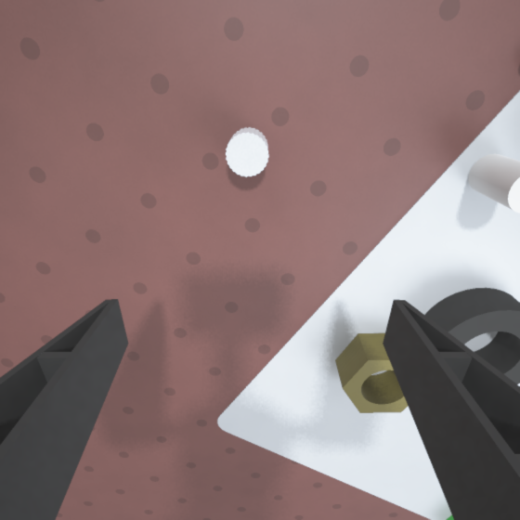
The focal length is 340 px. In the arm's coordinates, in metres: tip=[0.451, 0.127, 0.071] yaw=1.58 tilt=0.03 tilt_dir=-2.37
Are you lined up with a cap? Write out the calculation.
Cap: pixel (247, 152)
Spot straight below the gripper: (258, 243)
Gap right in the image ≈ -0.005 m
Gap up in the image ≈ 0.045 m
Image right, in the arm's axes = (cos(yaw), sin(yaw)) = (cos(1.58), sin(1.58)) = (-0.009, 1.000)
Image up, in the arm's axes = (-sin(yaw), cos(yaw)) = (-1.000, -0.009)
Move = gap right × image right + gap up × image up = -0.005 × (-0.009, 1.000) + 0.045 × (-1.000, -0.009) = (-0.045, -0.005) m
Target = tip + move = (0.451, 0.127) + (-0.045, -0.005) = (0.406, 0.122) m
Distance to move = √((-0.045)² + (-0.005)²) = 0.045 m
Lined up (within 0.02 m)? 0.045 ≥ 0.02, so no
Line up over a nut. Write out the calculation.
Nut: pixel (377, 386)
Spot straight below the gripper: (258, 243)
Gap right in the image ≈ 0.067 m
Gap up in the image ≈ -0.084 m
Image right, in the arm's axes = (cos(yaw), sin(yaw)) = (cos(1.58), sin(1.58)) = (-0.009, 1.000)
Image up, in the arm's axes = (-sin(yaw), cos(yaw)) = (-1.000, -0.009)
Move = gap right × image right + gap up × image up = 0.067 × (-0.009, 1.000) + (-0.084) × (-1.000, -0.009) = (0.083, 0.068) m
Target = tip + move = (0.451, 0.127) + (0.083, 0.068) = (0.534, 0.195) m
Distance to move = √(0.083² + 0.068²) = 0.107 m
Lined up before moving (within 0.02 m)? 0.107 ≥ 0.02, so no
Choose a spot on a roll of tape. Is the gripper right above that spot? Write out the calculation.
Roll of tape: pixel (482, 318)
Spot straight below the gripper: (258, 243)
Gap right in the image ≈ 0.103 m
Gap up in the image ≈ -0.027 m
Image right, in the arm's axes = (cos(yaw), sin(yaw)) = (cos(1.58), sin(1.58)) = (-0.009, 1.000)
Image up, in the arm's axes = (-sin(yaw), cos(yaw)) = (-1.000, -0.009)
Move = gap right × image right + gap up × image up = 0.103 × (-0.009, 1.000) + (-0.027) × (-1.000, -0.009) = (0.026, 0.103) m
Target = tip + move = (0.451, 0.127) + (0.026, 0.103) = (0.477, 0.230) m
Distance to move = √(0.026² + 0.103²) = 0.106 m
Lined up (within 0.02 m)? 0.106 ≥ 0.02, so no
